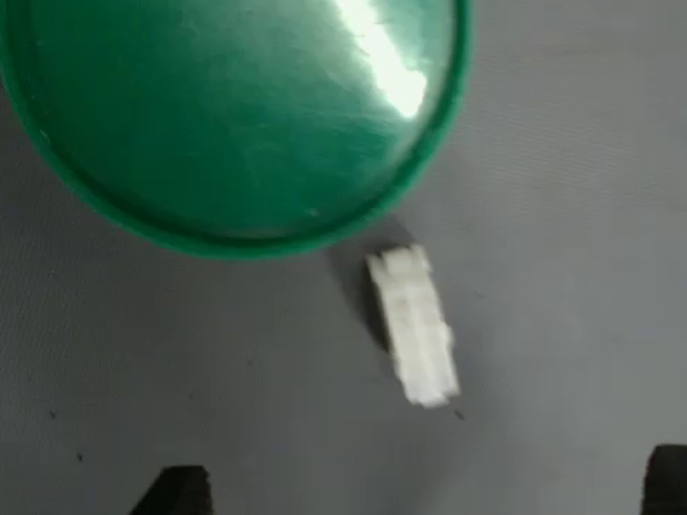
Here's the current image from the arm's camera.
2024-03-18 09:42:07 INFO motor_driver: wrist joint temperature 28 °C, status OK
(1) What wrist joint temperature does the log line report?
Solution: 28 °C
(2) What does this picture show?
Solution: A round green object and a small white blocky piece rest on a grey surface, with dark gripper tips at the bottom edge.
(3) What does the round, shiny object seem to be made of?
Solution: It seems to be made of plastic.
(4) Along the viewing direction, how far away is the surface at x=519, y=281 in millimetres?
Solution: I'd say 187 mm.
(5) Find the distance between the surface at x=540, y=74 and the camera. Give it in millimetres.
Solution: Somewhere near 176 mm.
